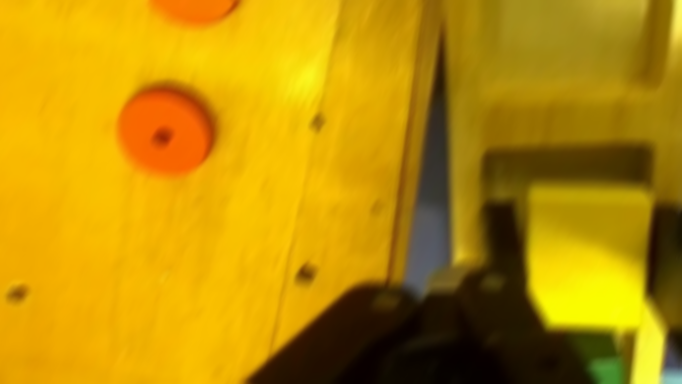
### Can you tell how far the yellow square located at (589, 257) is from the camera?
Approximately 16.0 cm

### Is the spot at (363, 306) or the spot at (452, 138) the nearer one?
The spot at (363, 306)

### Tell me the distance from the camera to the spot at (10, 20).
Approximately 29.9 cm

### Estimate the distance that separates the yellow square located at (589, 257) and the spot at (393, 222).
Approximately 17.4 cm

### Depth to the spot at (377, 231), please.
Approximately 33.3 cm

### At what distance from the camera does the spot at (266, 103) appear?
Approximately 30.7 cm

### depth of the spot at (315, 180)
Approximately 32.3 cm

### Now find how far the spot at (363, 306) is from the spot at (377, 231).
Approximately 21.5 cm

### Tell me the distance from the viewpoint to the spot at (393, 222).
Approximately 33.1 cm

